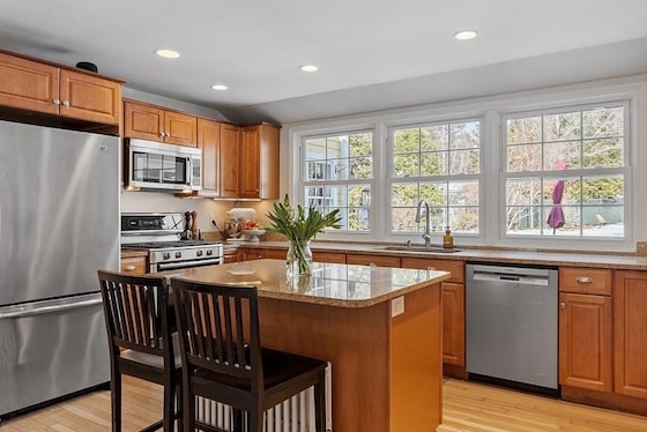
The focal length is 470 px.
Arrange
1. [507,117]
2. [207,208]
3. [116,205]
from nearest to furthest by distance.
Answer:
1. [116,205]
2. [507,117]
3. [207,208]

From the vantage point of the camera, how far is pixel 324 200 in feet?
17.2

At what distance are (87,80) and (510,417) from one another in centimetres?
355

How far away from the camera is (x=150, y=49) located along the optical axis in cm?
338

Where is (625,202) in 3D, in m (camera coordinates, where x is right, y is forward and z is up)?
(2.32, 3.56, 0.10)

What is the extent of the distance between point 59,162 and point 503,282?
309cm

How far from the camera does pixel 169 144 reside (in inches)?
174

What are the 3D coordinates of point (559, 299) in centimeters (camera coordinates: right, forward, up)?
(158, 310, -56)

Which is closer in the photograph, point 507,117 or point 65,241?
point 65,241

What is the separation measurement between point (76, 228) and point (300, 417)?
2065 millimetres

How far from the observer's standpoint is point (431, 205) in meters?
4.46

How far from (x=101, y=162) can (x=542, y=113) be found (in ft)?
11.3

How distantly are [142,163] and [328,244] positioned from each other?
74.8 inches

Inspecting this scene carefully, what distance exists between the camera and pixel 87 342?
3.24 m

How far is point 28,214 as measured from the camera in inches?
115

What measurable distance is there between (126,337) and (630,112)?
12.3 ft

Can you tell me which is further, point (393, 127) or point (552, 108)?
point (393, 127)

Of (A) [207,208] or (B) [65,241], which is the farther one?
(A) [207,208]

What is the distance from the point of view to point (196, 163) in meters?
4.69

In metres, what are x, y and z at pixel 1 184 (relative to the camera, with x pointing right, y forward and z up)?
(-1.88, 2.80, 0.19)

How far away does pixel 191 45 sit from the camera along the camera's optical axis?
331 cm

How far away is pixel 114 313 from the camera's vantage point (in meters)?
2.05

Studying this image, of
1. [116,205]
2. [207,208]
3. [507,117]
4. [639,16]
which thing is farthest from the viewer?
[207,208]
